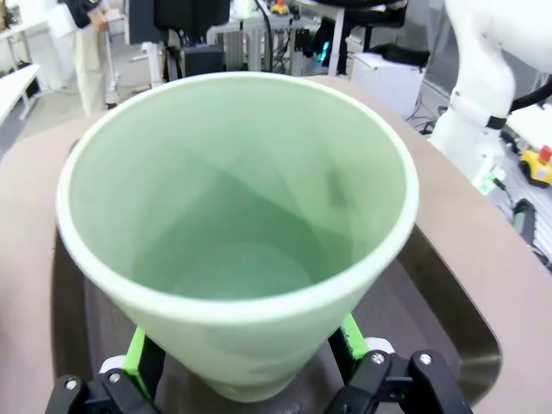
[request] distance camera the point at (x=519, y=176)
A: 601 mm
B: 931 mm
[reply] A
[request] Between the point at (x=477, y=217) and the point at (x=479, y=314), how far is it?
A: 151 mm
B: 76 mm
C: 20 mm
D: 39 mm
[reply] A
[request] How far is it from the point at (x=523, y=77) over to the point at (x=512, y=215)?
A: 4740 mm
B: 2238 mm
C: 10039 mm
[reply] B
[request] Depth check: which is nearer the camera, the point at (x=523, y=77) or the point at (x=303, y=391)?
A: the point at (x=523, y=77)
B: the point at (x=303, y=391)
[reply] B
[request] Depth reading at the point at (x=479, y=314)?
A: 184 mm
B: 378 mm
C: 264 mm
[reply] A
